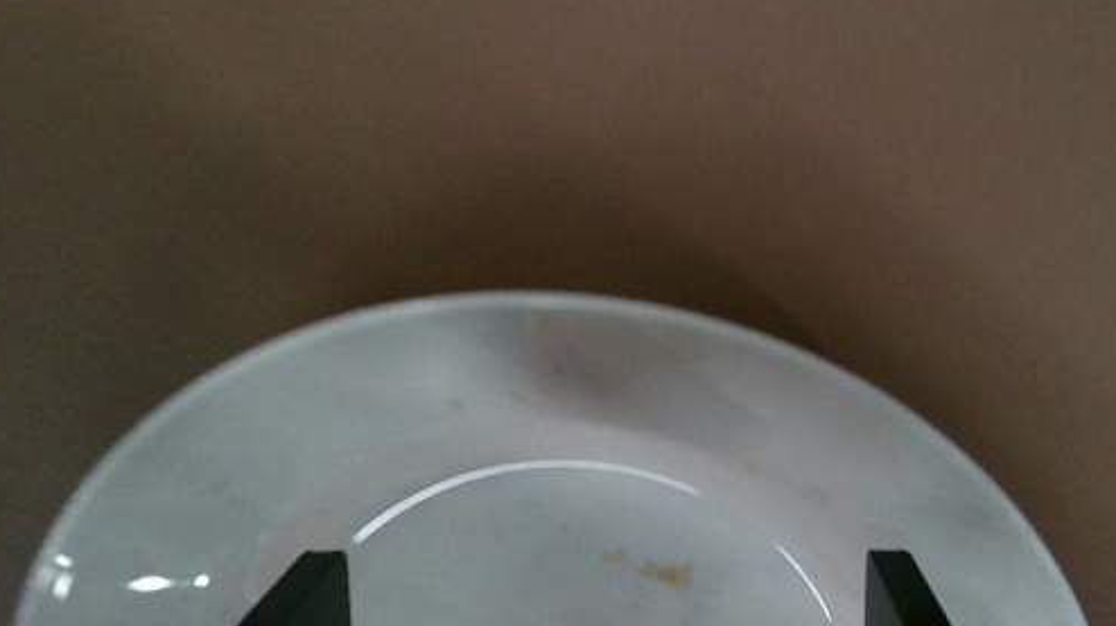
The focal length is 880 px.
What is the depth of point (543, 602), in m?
0.196
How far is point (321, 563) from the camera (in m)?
0.143
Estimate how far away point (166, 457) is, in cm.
16.4
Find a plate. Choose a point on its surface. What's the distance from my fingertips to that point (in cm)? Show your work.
Where the fingertips would meet: at (609, 569), depth ~ 16.4 cm
Plate: at (543, 407), depth ~ 17.5 cm
Forward = object depth - fingertip depth = 17.5 - 16.4 = 1.1 cm
Right of the fingertips ~ -1.4 cm
Down from the fingertips ~ -2.8 cm
Total distance = sqrt(forward**2 + right**2 + down**2) = sqrt(1.1**2 + (-1.4)**2 + (-2.8)**2) = 3.3 cm
